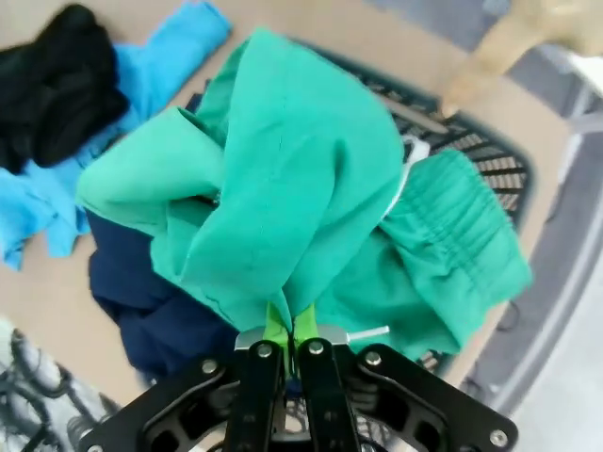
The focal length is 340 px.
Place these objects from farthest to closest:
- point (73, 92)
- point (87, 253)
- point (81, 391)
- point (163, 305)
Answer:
1. point (81, 391)
2. point (87, 253)
3. point (73, 92)
4. point (163, 305)

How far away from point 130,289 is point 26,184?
0.267 meters

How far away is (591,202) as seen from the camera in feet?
3.119

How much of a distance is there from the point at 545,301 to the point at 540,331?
116 millimetres

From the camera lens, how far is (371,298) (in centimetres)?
15.9

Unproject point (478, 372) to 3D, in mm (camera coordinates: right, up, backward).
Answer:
(611, -498, -1036)

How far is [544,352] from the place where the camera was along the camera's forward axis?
3.319 feet

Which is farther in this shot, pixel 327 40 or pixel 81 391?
pixel 81 391

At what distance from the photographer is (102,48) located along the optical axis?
0.304 meters

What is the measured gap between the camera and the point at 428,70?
0.334m

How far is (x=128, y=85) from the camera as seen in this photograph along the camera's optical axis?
0.336 metres

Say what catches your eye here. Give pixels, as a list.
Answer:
- emerald green garment [311, 189]

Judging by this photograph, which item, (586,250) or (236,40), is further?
(586,250)

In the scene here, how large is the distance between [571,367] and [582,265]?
1.300 feet

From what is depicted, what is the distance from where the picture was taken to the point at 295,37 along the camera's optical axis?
1.115 ft

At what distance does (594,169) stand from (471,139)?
1202mm

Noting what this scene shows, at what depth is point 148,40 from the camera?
0.345 m

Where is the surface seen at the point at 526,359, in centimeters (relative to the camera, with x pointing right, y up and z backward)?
(81.5, -47.1, -101.9)
